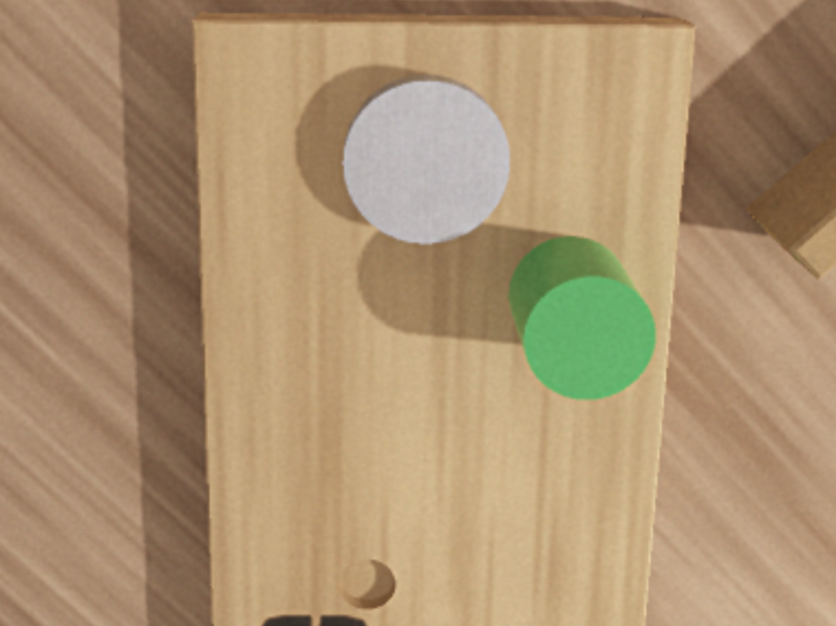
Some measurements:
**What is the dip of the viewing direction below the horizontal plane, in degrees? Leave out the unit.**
70

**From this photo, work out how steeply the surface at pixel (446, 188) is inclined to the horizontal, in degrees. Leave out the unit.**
0

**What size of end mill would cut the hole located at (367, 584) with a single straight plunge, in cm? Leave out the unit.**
1.1

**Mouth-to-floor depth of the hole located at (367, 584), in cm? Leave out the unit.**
0.4

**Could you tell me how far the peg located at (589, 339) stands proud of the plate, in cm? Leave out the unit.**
2.3

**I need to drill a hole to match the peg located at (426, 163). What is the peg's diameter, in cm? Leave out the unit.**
2.9

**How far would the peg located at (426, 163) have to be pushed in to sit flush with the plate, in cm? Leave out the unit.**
0.7

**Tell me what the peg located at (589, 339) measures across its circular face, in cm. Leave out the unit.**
2.2

